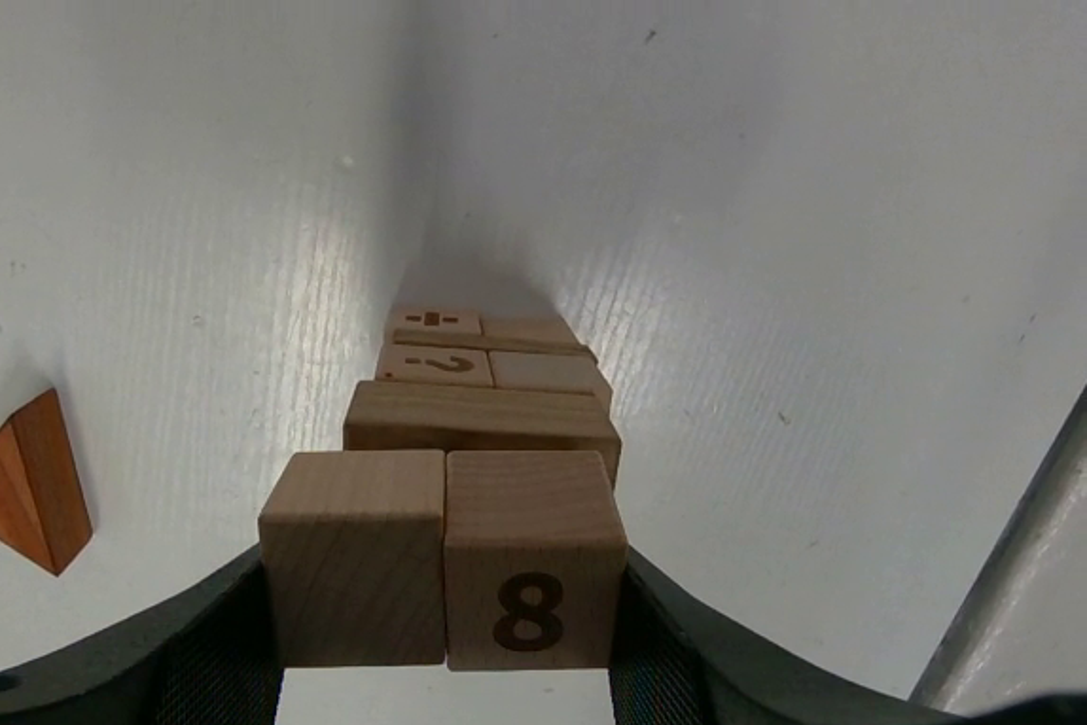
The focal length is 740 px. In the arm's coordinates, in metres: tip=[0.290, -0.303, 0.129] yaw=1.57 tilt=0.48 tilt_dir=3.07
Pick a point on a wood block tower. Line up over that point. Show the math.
Wood block tower: pixel (457, 534)
Where the gripper would land: (448, 547)
Gap right in the picture ≈ 0.002 m
Gap up in the picture ≈ 0.017 m
Picture right, in the arm's axes = (cos(yaw), sin(yaw)) = (cos(1.57), sin(1.57)) = (0.001, 1.000)
Picture up, in the arm's axes = (-sin(yaw), cos(yaw)) = (-1.000, 0.001)
Move = gap right · picture right + gap up · picture up = 0.002 · (0.001, 1.000) + 0.017 · (-1.000, 0.001) = (-0.017, 0.002) m
Target = tip + move = (0.290, -0.303) + (-0.017, 0.002) = (0.273, -0.301) m
Distance to move = √((-0.017)² + 0.002²) = 0.017 m
Lined up before the move (within 0.02 m)? 0.017 < 0.02, so yes
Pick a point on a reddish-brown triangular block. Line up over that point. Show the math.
Reddish-brown triangular block: pixel (19, 493)
Where the gripper would land: (448, 547)
Gap right in the picture ≈ -0.140 m
Gap up in the picture ≈ -0.029 m (measured parallel to the ground, though from here the point appears above the landing spot)
Picture right, in the arm's axes = (cos(yaw), sin(yaw)) = (cos(1.57), sin(1.57)) = (0.001, 1.000)
Picture up, in the arm's axes = (-sin(yaw), cos(yaw)) = (-1.000, 0.001)
Move = gap right · picture right + gap up · picture up = -0.140 · (0.001, 1.000) + (-0.029) · (-1.000, 0.001) = (0.029, -0.140) m
Target = tip + move = (0.290, -0.303) + (0.029, -0.140) = (0.319, -0.443) m
Distance to move = √(0.029² + (-0.140)²) = 0.143 m
Lined up before the move (within 0.02 m)? 0.143 ≥ 0.02, so no
